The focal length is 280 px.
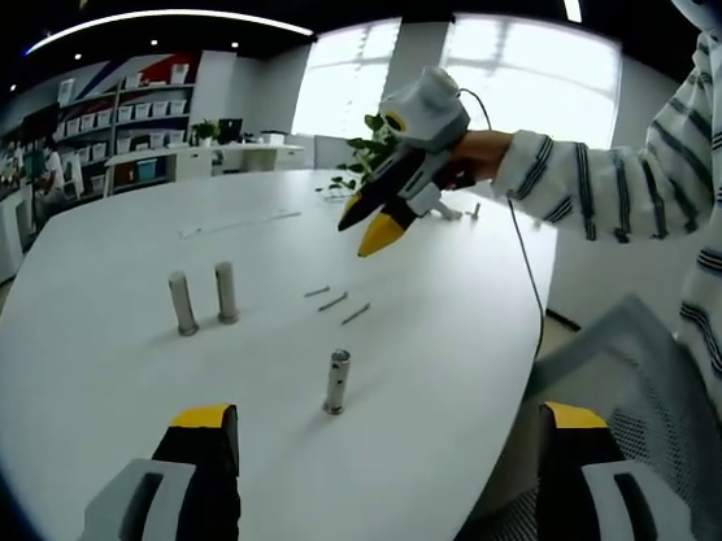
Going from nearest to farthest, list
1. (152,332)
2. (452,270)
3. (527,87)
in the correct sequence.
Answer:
(152,332) → (452,270) → (527,87)

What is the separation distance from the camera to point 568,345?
26.1cm

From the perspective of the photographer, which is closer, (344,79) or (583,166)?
(583,166)

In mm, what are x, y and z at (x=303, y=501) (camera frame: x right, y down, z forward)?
(-43, 151, 132)

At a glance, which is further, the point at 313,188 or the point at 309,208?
the point at 313,188

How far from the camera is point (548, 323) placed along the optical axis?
6.196ft

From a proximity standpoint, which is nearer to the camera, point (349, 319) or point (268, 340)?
point (268, 340)

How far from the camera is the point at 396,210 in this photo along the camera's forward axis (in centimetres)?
26.7

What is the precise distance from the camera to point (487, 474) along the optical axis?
160 millimetres

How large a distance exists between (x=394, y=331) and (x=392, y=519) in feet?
0.699

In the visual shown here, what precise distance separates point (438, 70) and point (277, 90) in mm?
5106

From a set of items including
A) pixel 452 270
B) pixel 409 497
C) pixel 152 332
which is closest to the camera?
pixel 409 497

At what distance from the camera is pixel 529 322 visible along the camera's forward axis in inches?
15.05

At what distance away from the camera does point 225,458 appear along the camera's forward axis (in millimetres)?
64

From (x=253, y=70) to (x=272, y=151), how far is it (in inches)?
118.86

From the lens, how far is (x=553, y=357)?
0.276m

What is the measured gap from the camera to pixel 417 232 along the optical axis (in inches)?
26.73

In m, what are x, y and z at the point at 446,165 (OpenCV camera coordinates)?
(0.081, -0.104, 0.247)

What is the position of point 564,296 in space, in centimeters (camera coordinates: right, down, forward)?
(173.0, 19.5, 188.5)

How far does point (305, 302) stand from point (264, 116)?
5.247m

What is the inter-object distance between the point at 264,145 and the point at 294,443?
3347 mm

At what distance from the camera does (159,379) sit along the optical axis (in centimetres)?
18.7

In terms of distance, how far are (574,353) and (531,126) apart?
241.4cm
